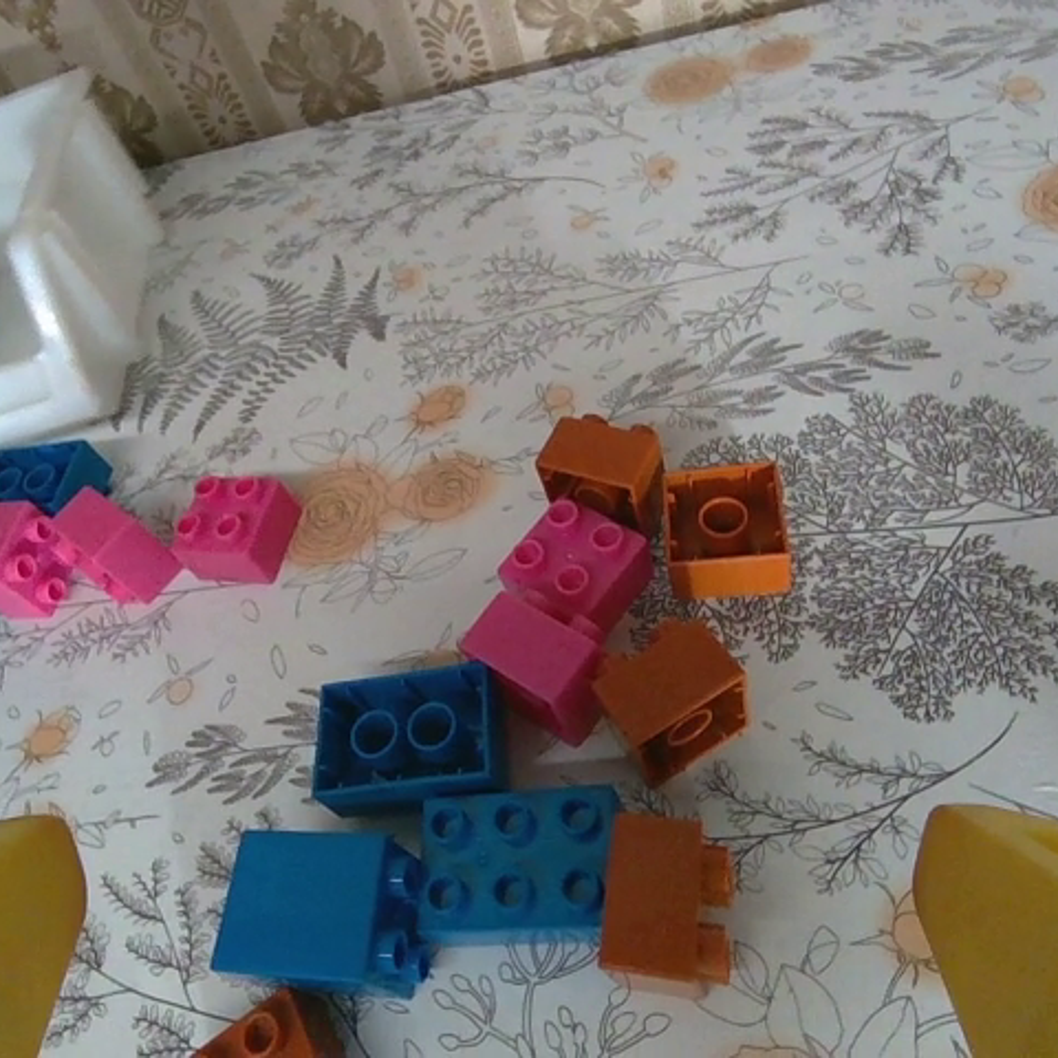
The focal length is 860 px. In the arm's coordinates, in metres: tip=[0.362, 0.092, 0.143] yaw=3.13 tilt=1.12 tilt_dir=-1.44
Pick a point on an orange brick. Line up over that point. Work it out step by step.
Orange brick: pixel (726, 530)
Where the gripper would land: (659, 1024)
Offset right in the picture ~ 0.037 m
Offset up in the picture ~ 0.120 m
Picture right, in the arm's axes = (cos(yaw), sin(yaw)) = (cos(3.13), sin(3.13)) = (-1.000, 0.012)
Picture up, in the arm's axes = (-sin(yaw), cos(yaw)) = (-0.012, -1.000)
Move = offset right * picture right + offset up * picture up = 0.037 * (-1.000, 0.012) + 0.120 * (-0.012, -1.000) = (-0.038, -0.120) m
New position = tip + move = (0.362, 0.092) + (-0.038, -0.120) = (0.324, -0.028) m
Length of the move = sqrt((-0.038)**2 + (-0.120)**2) = 0.126 m
Already lined up (within 0.02 m)? 0.126 >= 0.02, so no
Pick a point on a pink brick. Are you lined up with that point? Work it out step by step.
Pink brick: pixel (574, 565)
Where the gripper would land: (659, 1024)
Offset right in the picture ~ -0.006 m
Offset up in the picture ~ 0.108 m
Picture right, in the arm's axes = (cos(yaw), sin(yaw)) = (cos(3.13), sin(3.13)) = (-1.000, 0.012)
Picture up, in the arm's axes = (-sin(yaw), cos(yaw)) = (-0.012, -1.000)
Move = offset right * picture right + offset up * picture up = -0.006 * (-1.000, 0.012) + 0.108 * (-0.012, -1.000) = (0.005, -0.108) m
New position = tip + move = (0.362, 0.092) + (0.005, -0.108) = (0.367, -0.016) m
Length of the move = sqrt(0.005**2 + (-0.108)**2) = 0.108 m
Lined up (within 0.02 m)? 0.108 >= 0.02, so no
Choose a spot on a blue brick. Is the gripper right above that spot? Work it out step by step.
Blue brick: pixel (521, 856)
Where the gripper would land: (659, 1024)
Offset right in the picture ~ -0.025 m
Offset up in the picture ~ 0.034 m
Picture right, in the arm's axes = (cos(yaw), sin(yaw)) = (cos(3.13), sin(3.13)) = (-1.000, 0.012)
Picture up, in the arm's axes = (-sin(yaw), cos(yaw)) = (-0.012, -1.000)
Move = offset right * picture right + offset up * picture up = -0.025 * (-1.000, 0.012) + 0.034 * (-0.012, -1.000) = (0.025, -0.034) m
New position = tip + move = (0.362, 0.092) + (0.025, -0.034) = (0.387, 0.058) m
Length of the move = sqrt(0.025**2 + (-0.034)**2) = 0.042 m
Lined up (within 0.02 m)? 0.042 >= 0.02, so no
